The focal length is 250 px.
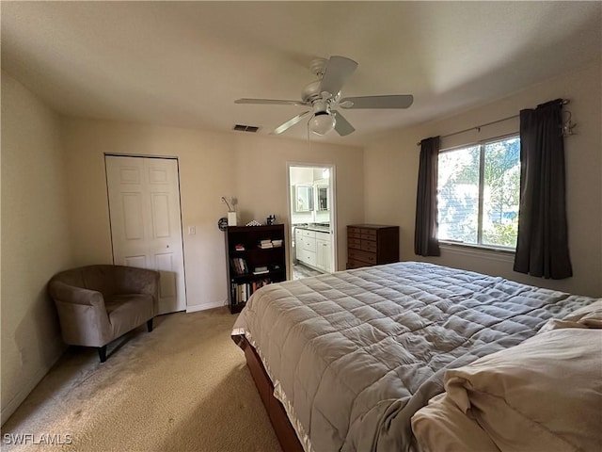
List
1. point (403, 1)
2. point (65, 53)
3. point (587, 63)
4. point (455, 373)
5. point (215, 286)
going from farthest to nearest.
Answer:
point (215, 286)
point (587, 63)
point (65, 53)
point (403, 1)
point (455, 373)

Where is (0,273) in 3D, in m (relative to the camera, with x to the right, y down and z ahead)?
(-2.14, 0.34, 1.80)

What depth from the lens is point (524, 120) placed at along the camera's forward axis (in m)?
2.51

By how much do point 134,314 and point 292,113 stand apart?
2.76m

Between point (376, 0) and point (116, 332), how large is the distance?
3.26 metres

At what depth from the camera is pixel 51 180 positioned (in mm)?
2555

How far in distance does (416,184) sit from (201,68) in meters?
3.13

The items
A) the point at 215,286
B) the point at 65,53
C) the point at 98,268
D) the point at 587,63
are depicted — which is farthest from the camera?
the point at 215,286

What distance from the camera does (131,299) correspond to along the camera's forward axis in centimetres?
268

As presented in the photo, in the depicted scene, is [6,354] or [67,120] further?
[67,120]

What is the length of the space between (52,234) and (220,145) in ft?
6.96

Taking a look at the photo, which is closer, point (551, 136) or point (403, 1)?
point (403, 1)

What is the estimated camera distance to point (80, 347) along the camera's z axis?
2.61m

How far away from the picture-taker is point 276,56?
1875 mm

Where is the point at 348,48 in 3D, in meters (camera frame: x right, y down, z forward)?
(0.34, -1.26, 1.80)

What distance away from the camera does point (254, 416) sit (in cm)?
171

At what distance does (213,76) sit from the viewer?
84.0 inches

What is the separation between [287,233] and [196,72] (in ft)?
8.35

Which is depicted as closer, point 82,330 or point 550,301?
point 550,301

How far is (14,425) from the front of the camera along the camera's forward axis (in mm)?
1680

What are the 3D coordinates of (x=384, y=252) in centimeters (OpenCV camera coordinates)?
(131, 42, 399)

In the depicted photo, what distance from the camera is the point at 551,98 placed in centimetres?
238

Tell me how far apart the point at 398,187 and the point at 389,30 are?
8.94 feet
